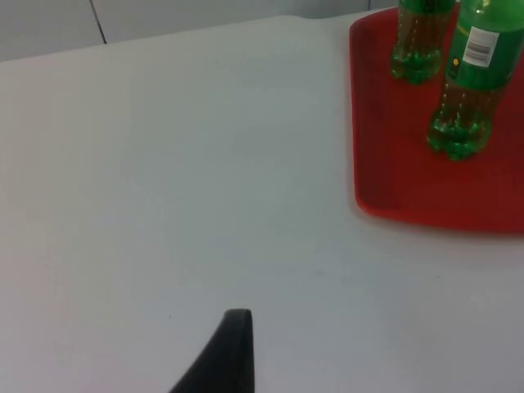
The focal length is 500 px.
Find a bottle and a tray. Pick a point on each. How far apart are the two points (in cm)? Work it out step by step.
Bottle: at (488, 37), depth ≈ 42.5 cm
Tray: at (408, 183), depth ≈ 51.8 cm
Offset across the image ≈ 12.5 cm
Depth offset = 51.8 - 42.5 = 9.3 cm
Total distance = sqrt(offset across the image^2 + depth offset^2) = sqrt(12.5^2 + 9.3^2) = 15.6 cm
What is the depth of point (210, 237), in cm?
49.0
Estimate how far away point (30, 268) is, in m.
0.48
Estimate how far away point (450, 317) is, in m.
0.42
